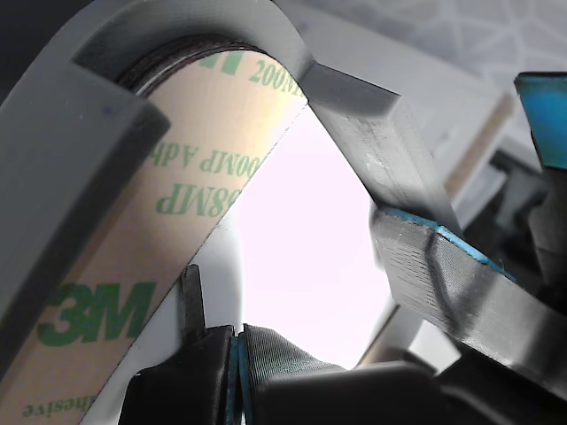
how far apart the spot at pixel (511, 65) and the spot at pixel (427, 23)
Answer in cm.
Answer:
34 cm
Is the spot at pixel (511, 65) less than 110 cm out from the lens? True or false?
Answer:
False
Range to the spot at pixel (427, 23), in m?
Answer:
2.00 m
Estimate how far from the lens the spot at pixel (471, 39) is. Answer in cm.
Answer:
199 cm
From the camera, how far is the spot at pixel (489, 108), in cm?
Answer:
173 cm
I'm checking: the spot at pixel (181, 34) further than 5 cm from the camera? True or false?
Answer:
True
